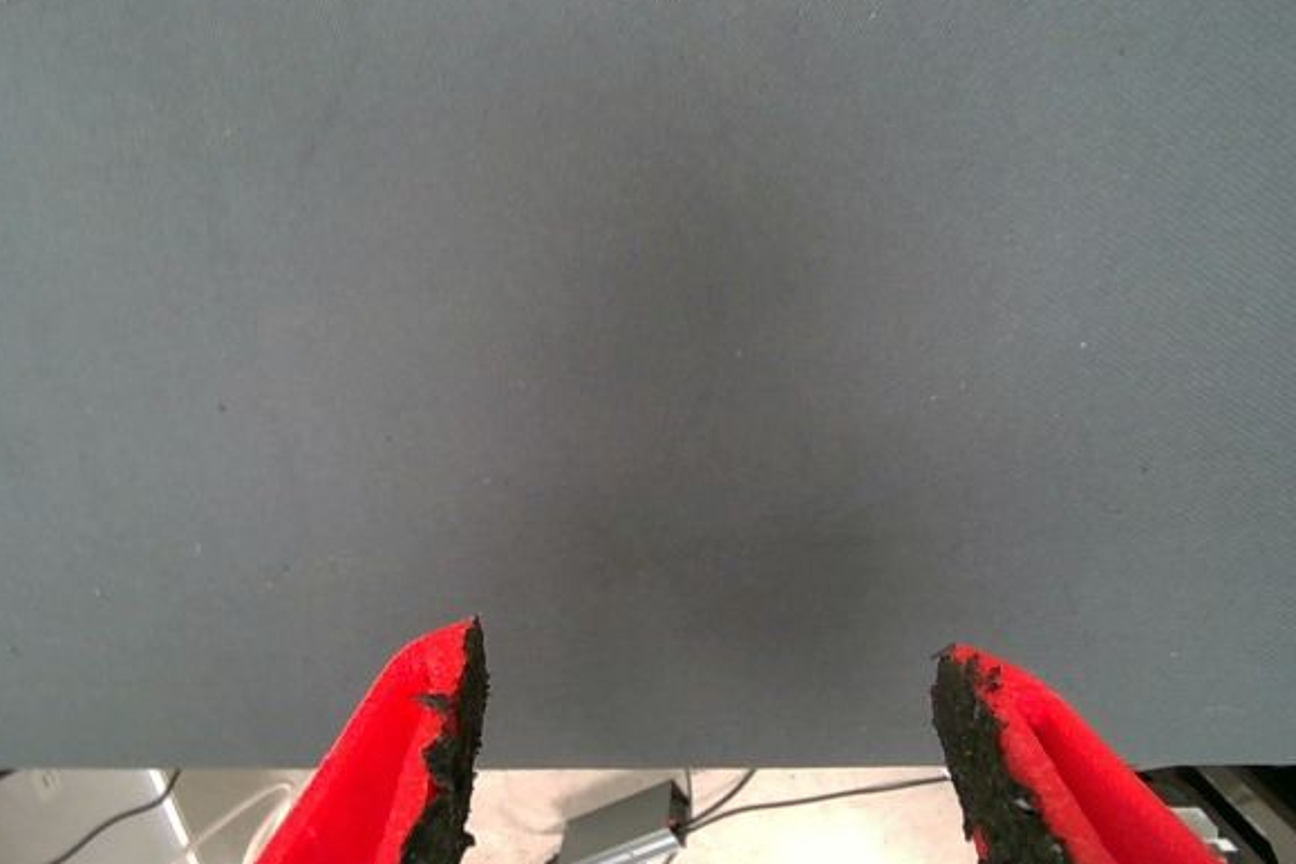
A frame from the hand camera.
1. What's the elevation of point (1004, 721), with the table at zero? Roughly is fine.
roughly 0.11 metres
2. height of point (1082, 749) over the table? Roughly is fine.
roughly 0.11 metres
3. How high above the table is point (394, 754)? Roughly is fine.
roughly 0.12 metres
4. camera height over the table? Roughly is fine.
roughly 0.18 metres
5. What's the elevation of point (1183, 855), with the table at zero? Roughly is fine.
roughly 0.12 metres
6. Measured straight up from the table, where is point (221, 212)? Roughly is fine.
roughly 0.00 metres
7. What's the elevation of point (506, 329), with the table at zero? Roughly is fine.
roughly 0.00 metres
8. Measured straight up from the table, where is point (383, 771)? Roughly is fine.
roughly 0.12 metres
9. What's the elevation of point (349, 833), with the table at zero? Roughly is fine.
roughly 0.13 metres
